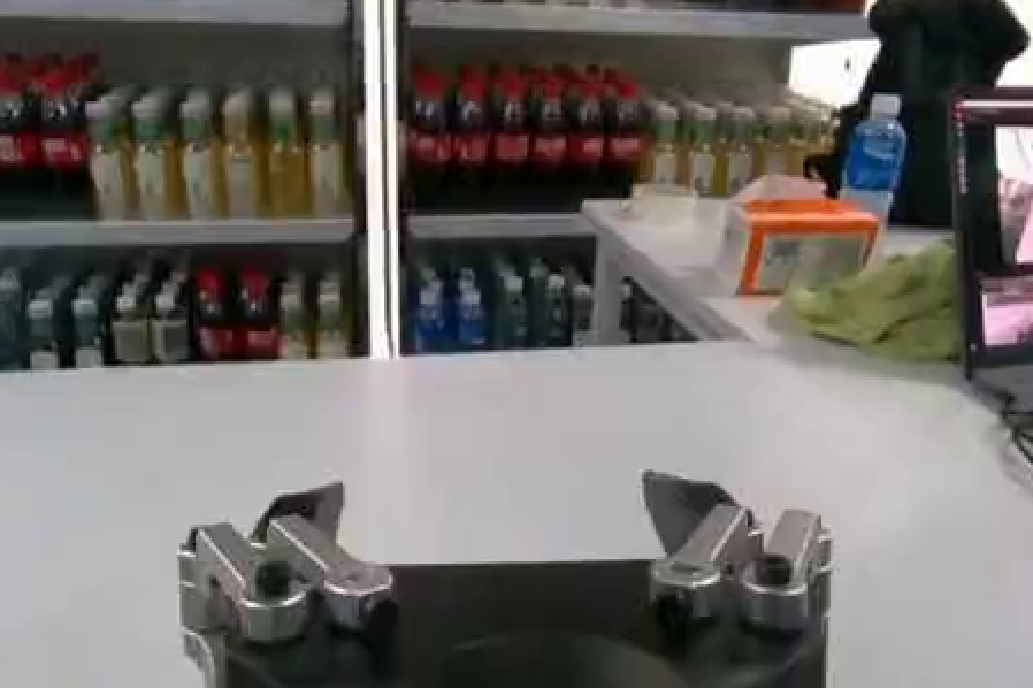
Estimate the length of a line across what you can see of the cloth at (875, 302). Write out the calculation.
Physical size ≈ 8.6 cm
Edges: (867, 271), (891, 357)
Apparent size = √((891 - 867)² + (357 - 271)²) = 89 px
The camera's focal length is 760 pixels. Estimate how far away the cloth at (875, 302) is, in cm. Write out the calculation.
Depth = focal length × physical size / apparent size = 760 × 8.6 / 89 = 73.4 cm
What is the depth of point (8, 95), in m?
1.220
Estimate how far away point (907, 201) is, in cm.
117.4
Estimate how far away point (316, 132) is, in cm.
130.7
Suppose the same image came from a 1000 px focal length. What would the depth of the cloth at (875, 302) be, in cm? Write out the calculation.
Depth = focal length × physical size / apparent size = 1000 × 8.6 / 89 = 96.6 cm
